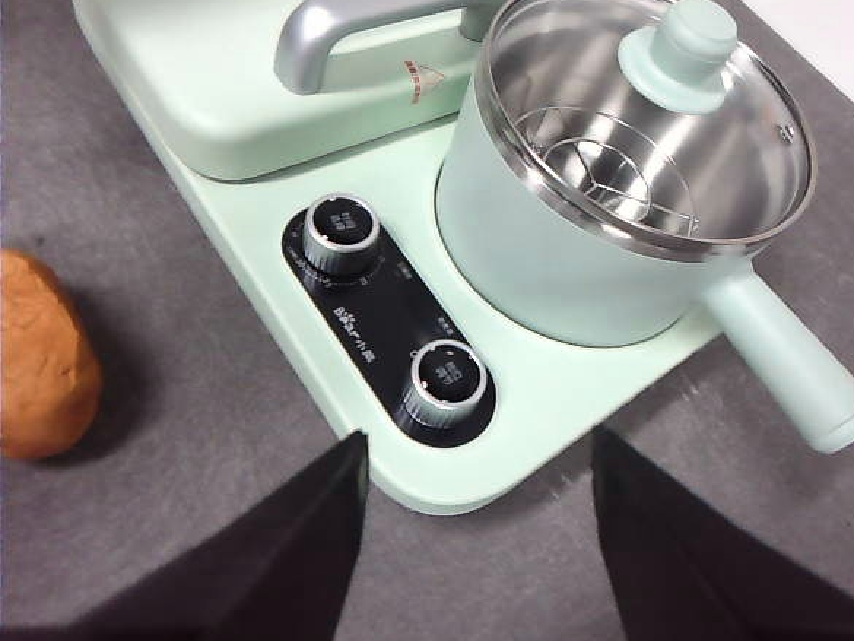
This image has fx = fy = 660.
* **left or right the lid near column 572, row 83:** right
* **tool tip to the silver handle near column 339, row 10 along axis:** 21.5cm
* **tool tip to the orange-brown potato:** 21.4cm
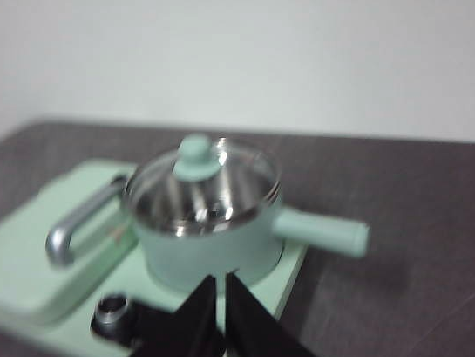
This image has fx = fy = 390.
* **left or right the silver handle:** left
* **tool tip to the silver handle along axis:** 23.7cm
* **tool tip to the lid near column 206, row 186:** 24.2cm
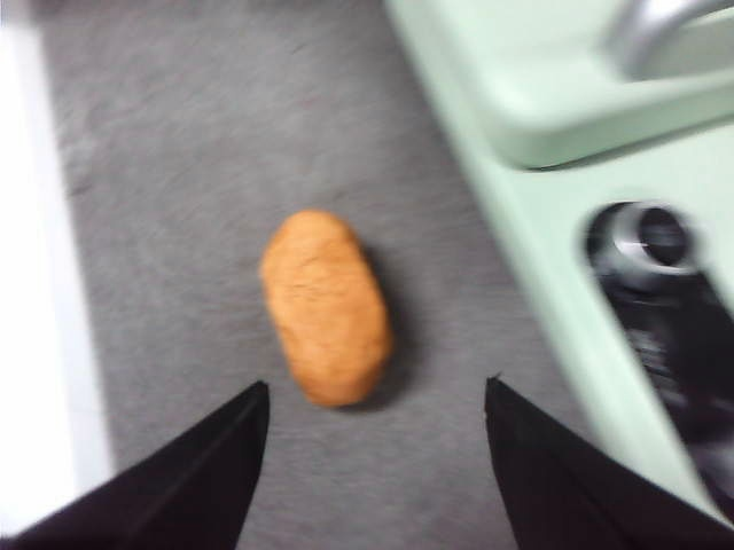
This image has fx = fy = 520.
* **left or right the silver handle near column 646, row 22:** right
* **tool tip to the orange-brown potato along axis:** 9.4cm
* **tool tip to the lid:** 15.9cm
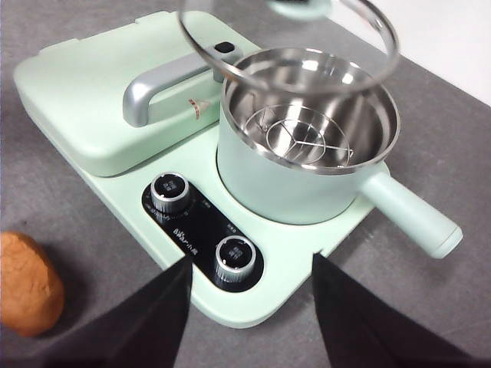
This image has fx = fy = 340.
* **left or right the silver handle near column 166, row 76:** left
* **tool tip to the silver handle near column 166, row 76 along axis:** 22.6cm
